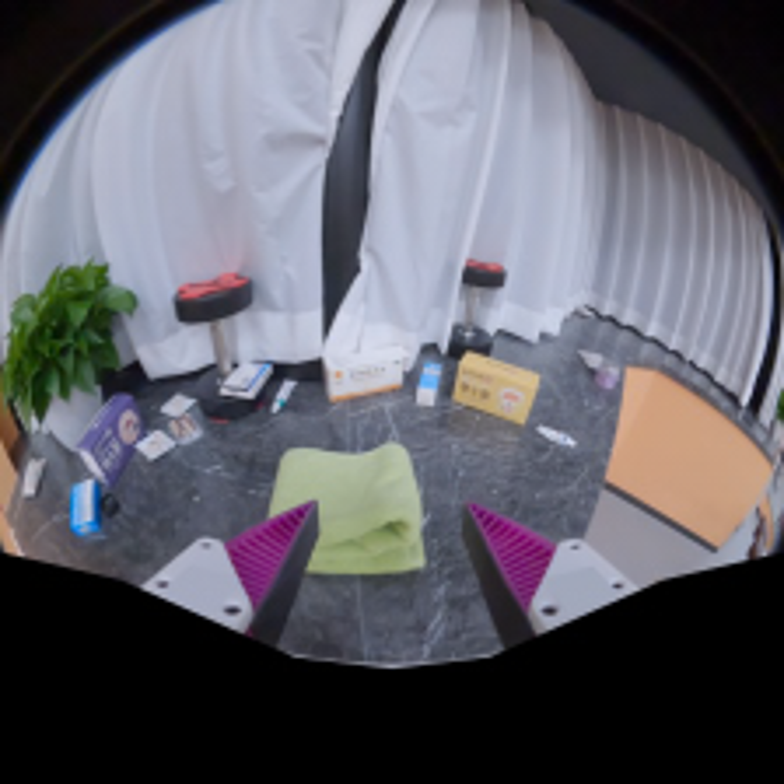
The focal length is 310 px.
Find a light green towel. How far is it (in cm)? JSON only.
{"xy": [351, 505], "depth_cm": 36.8}
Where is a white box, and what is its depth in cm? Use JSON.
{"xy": [369, 372], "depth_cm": 64.2}
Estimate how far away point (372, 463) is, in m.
0.445
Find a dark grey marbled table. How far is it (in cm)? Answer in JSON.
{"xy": [526, 463], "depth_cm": 51.8}
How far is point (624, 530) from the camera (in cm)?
122.6
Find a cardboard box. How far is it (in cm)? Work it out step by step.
Pixel: (498, 386)
Endpoints: (486, 410), (503, 360)
Apparent size = sqrt((503 - 486)^2 + (410 - 360)^2) = 53 px
Real size: about 11.1 cm
Depth = focal length * real size / apparent size = 310 * 11.1 / 53 = 64.9 cm
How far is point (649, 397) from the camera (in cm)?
110.9
